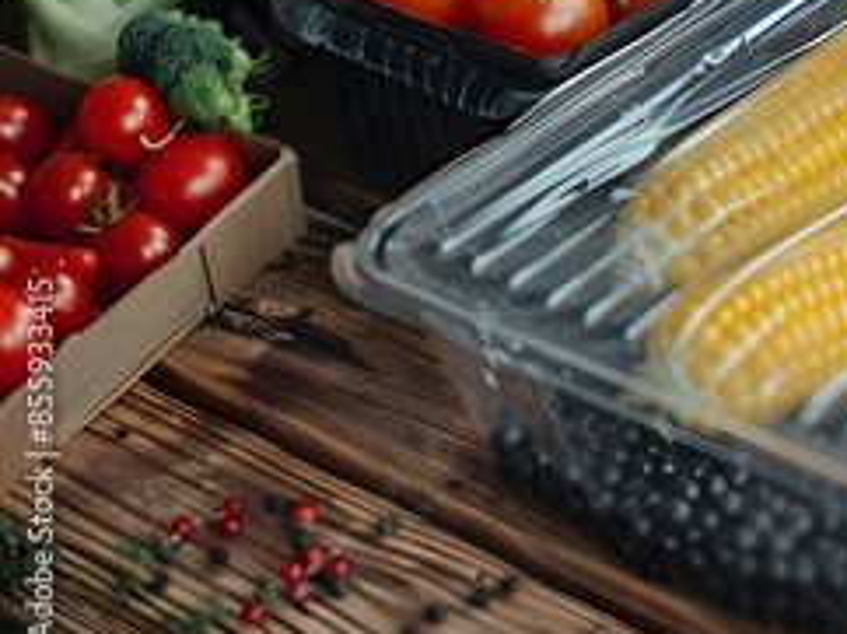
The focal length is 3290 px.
(1) The black plastic container located at (470, 71) — depth?
Solution: Approx. 92.7 cm.
(2) Report the depth value at the broccoli floret.
Solution: Approx. 94.4 cm.
(3) The spot at pixel (607, 460): more than 50 cm from the lens or not?
Solution: Yep.
(4) From the camera, how far is the spot at pixel (47, 436)?
Solution: Approx. 87.8 cm.
(5) How far is the spot at pixel (526, 446) from me, looking through this camera?
Solution: Approx. 83.6 cm.
(6) How much is the distance from the broccoli floret located at (194, 68) to the black plastic container located at (470, 71)?
Solution: Approx. 8.3 cm.
(7) Please verify whether the lens is less than 70 cm from the spot at pixel (547, 317).
Solution: Nope.
